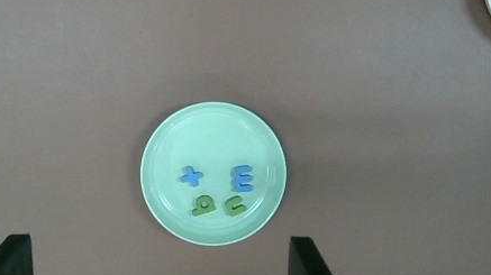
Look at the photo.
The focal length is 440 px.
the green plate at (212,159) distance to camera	617 millimetres
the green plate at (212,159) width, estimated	201 millimetres
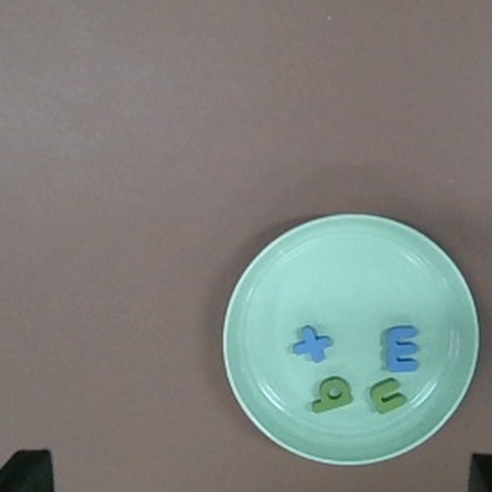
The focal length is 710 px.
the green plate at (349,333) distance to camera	570 millimetres
